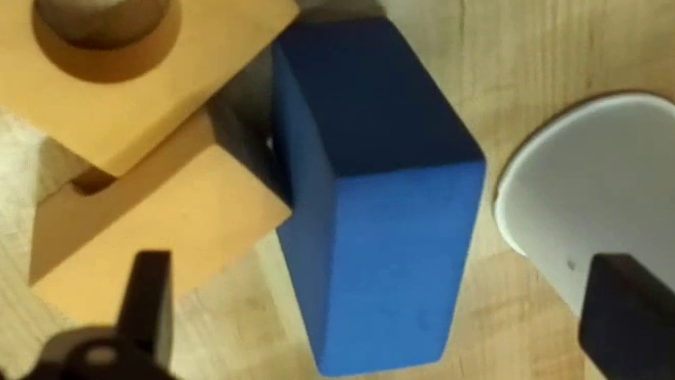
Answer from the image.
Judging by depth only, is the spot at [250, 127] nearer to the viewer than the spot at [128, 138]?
no
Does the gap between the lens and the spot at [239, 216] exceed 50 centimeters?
no
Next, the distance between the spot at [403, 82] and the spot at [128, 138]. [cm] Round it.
about 8 centimeters
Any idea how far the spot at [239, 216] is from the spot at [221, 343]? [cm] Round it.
about 11 centimeters
